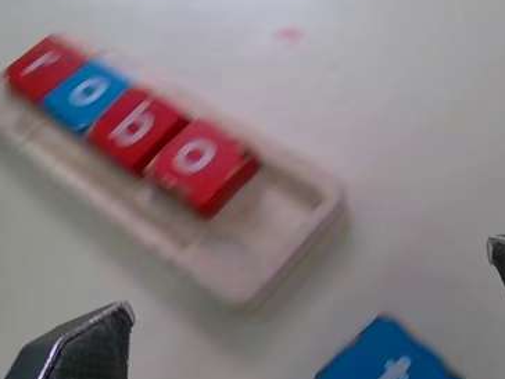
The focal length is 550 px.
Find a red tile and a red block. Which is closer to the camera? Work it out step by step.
Red tile: at (36, 72), depth: about 23.8 cm
Red block: at (138, 124), depth: about 21.3 cm
Depths: 21.3 < 23.8
Answer: red block
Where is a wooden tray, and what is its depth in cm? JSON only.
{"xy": [236, 253], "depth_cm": 18.9}
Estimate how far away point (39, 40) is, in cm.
25.0
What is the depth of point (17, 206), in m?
0.221
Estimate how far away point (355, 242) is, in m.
0.189
